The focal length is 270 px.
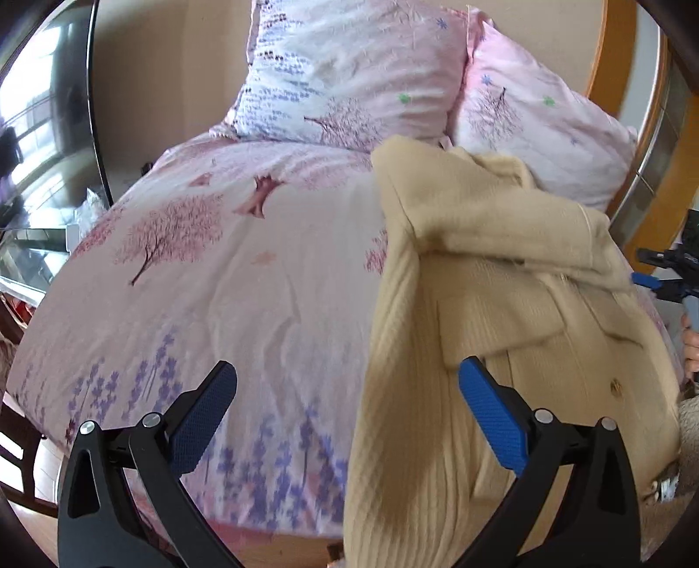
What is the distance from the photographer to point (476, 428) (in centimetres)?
12.7

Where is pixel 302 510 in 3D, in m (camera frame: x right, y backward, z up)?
(-0.024, -0.102, -0.119)

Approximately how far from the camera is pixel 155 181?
0.965 ft

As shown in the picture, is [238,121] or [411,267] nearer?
[411,267]

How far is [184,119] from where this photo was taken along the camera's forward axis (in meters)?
0.477

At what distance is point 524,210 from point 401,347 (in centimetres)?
21.5

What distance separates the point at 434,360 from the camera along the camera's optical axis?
0.159 metres

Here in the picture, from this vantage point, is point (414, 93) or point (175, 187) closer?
point (175, 187)

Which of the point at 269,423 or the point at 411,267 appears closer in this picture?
the point at 269,423

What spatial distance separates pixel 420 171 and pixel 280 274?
180mm

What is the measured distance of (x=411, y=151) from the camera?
0.922 feet

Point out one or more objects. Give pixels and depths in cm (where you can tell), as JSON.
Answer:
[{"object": "wooden headboard", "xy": [621, 57]}, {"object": "pink tree-print duvet", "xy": [210, 271], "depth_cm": 20.3}, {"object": "cream waffle-knit coat", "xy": [503, 315], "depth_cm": 19.4}]

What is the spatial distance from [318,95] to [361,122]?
0.086m

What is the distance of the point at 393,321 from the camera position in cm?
16.4

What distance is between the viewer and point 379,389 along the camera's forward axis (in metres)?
0.134

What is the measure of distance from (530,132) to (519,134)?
0.026 m

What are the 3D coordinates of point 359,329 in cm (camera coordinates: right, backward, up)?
(0.8, -19.2, -3.3)

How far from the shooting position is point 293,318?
0.188m
